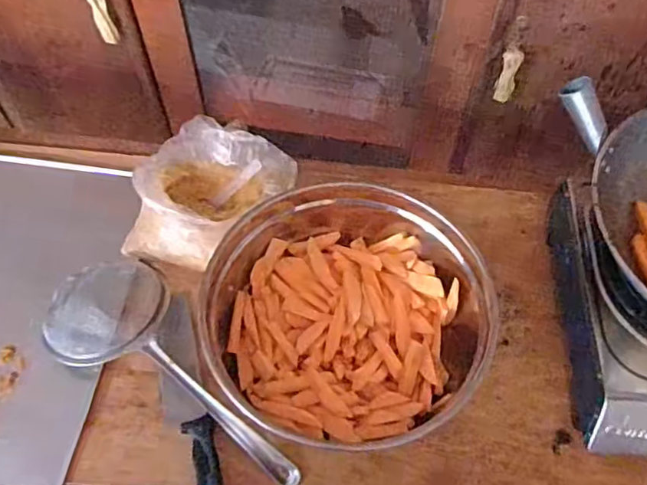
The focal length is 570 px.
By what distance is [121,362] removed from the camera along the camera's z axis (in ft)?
2.43

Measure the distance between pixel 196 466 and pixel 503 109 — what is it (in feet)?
2.56

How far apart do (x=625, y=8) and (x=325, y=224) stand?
1.859 feet

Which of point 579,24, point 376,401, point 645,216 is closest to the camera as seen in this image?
point 376,401

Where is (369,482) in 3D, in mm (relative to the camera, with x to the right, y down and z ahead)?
(57, 286, 665)

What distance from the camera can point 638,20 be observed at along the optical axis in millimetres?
844

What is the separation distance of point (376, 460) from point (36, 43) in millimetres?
1031

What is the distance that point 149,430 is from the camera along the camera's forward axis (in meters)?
0.69

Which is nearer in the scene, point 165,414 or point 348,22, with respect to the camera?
point 165,414

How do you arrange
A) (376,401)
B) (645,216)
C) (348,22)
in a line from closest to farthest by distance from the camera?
(376,401), (645,216), (348,22)

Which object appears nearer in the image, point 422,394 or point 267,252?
point 422,394

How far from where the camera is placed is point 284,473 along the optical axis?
66.1 centimetres

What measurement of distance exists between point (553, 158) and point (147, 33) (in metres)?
0.79

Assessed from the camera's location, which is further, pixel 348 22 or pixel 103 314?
pixel 348 22

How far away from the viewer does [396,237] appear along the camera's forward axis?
0.71 metres

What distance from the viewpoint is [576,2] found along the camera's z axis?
0.84 metres

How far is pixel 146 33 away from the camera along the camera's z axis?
1.04m

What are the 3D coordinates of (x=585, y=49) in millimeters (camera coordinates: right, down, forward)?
(431, -315, 900)

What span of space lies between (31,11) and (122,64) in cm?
21.4

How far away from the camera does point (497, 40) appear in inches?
35.67

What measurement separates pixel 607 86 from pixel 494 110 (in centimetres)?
19.3

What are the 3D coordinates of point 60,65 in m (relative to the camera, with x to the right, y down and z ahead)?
(-0.530, -0.360, 1.212)

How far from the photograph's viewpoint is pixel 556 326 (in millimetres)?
771
